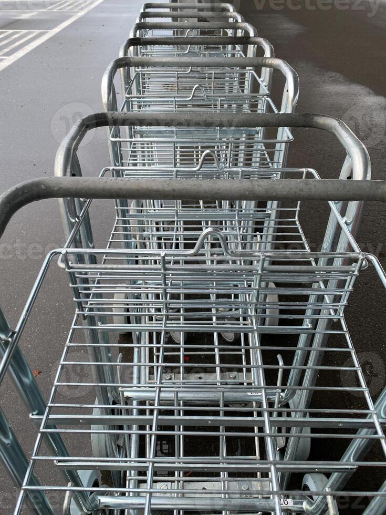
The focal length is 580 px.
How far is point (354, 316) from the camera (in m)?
1.714
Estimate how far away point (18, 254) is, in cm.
192.1
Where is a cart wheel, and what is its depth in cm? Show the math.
Position in the image: (302, 441)
Opposite edges: (295, 393), (305, 461)
Apparent size = sqrt((305 - 295)^2 + (461 - 393)^2) = 69 px
True size ≈ 14.4 cm
Depth = focal length * true size / apparent size = 580 * 14.4 / 69 = 121.0 cm
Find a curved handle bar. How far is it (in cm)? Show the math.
Position in the image: (215, 120)
Opposite edges: (70, 131), (364, 146)
Apparent size = sqrt((364 - 70)^2 + (146 - 131)^2) = 294 px
True size ≈ 52.3 cm
Depth = focal length * true size / apparent size = 580 * 52.3 / 294 = 103.2 cm
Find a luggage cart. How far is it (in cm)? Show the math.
Position in the image: (202, 214)
Opposite edges: (63, 207), (368, 176)
Apparent size = sqrt((368 - 63)^2 + (207 - 176)^2) = 307 px
True size ≈ 67.4 cm
Depth = focal length * true size / apparent size = 580 * 67.4 / 307 = 127.3 cm
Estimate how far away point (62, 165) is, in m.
0.943
